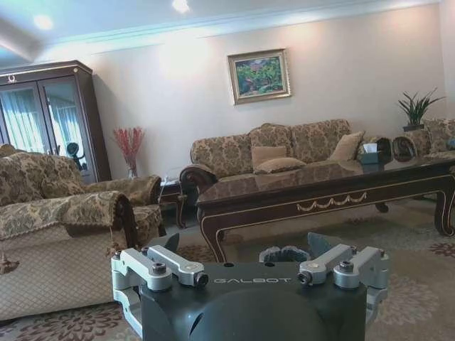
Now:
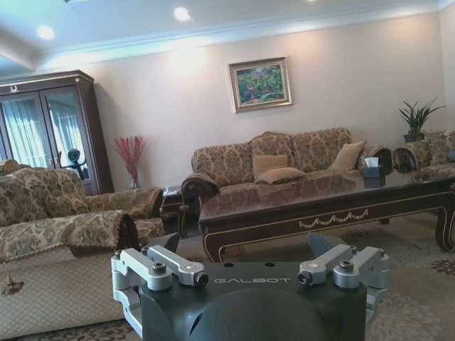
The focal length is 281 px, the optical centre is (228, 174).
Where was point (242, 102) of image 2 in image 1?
[240, 94]
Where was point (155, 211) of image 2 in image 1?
[152, 198]
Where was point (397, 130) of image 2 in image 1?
[396, 122]
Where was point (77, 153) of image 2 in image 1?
[75, 147]
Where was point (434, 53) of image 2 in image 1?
[434, 45]
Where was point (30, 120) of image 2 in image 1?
[29, 111]
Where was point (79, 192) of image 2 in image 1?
[76, 179]
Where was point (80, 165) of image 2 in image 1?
[79, 159]
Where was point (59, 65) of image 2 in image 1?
[57, 56]
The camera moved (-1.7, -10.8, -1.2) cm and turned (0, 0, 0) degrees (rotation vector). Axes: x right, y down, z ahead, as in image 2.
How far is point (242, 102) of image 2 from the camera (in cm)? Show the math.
Match in image 1: (240, 94)
Lens distortion: small
Corrected for the turn = (240, 94) rotated by (0, 0, 0) degrees = (240, 94)
Disparity in y = 94 - 102 = -8 px, too small to triangulate
Depth ≈ 383.3 cm
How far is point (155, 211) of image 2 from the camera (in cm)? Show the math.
Match in image 1: (152, 198)
Lens distortion: small
Corrected for the turn = (152, 198) rotated by (0, 0, 0) degrees = (152, 198)
Disparity in y = 198 - 211 = -13 px
Pixels from centre = 198 - 174 = 24 px
Depth = (focal length × move down - pixels from centre × move ahead) / disparity = (281 × (-10.8) - 24 × (-1.2)) / (-13) = (-3034.8 - (-28.8)) / (-13) = -3006 / (-13) = 231.2 cm
